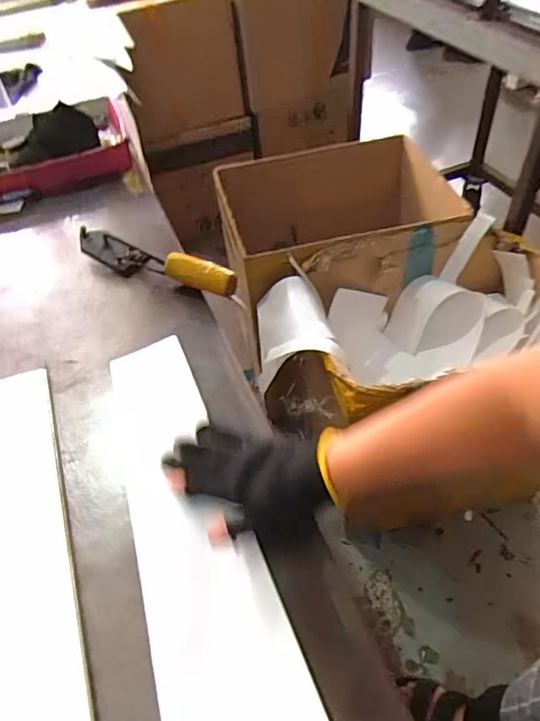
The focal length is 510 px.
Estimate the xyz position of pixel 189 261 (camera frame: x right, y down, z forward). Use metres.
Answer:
(-0.109, -0.130, 0.701)

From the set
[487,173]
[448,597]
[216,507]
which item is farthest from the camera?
[487,173]

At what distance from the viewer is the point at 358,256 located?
1.132m

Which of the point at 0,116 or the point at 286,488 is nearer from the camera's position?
the point at 286,488

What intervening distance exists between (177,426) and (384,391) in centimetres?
42.6

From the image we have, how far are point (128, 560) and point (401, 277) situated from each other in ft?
2.988

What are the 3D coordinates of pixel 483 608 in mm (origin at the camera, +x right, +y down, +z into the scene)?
(483, 559, 1081)

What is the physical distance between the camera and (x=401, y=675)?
990mm

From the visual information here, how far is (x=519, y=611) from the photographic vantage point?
1.072m

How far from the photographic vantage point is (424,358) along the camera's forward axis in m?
1.205

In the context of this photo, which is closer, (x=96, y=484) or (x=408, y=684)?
(x=96, y=484)

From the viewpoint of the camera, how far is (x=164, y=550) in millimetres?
450

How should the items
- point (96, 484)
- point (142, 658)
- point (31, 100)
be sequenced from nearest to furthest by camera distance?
point (142, 658)
point (96, 484)
point (31, 100)

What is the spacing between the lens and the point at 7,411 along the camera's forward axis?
1.905 feet

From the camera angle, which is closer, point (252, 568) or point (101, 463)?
point (252, 568)

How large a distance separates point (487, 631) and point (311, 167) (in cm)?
121.2

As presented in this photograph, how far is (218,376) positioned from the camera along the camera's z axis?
0.601 m

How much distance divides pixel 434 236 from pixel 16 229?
83.6cm

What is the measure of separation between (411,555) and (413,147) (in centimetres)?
104.7

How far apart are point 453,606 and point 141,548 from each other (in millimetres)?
907

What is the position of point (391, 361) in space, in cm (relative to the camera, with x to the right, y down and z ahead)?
(29.6, 0.7, 123.6)

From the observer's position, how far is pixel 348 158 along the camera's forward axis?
138.9 centimetres

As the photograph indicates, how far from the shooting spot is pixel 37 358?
659 mm
